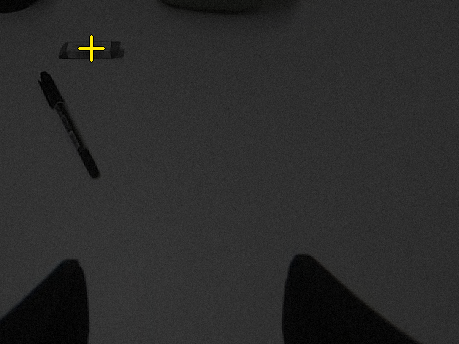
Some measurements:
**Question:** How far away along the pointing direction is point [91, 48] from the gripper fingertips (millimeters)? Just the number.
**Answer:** 412

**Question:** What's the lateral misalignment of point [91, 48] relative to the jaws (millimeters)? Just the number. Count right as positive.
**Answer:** -88

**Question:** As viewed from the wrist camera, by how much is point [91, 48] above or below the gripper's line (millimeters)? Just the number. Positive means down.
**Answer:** -2

